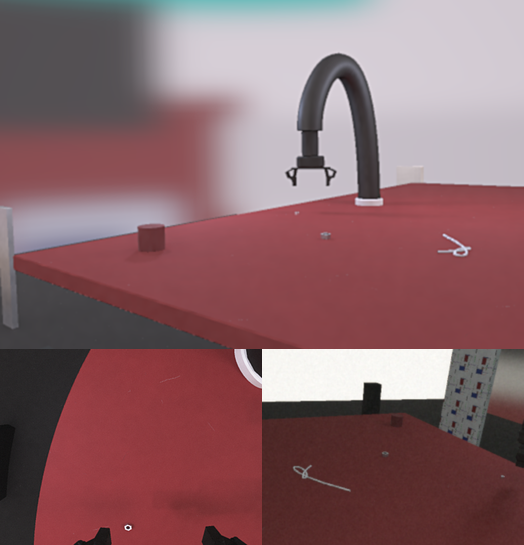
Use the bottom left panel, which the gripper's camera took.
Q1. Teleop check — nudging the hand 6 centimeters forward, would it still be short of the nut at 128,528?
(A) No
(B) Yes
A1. (B) Yes

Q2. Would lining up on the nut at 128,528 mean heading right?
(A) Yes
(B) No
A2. (B) No

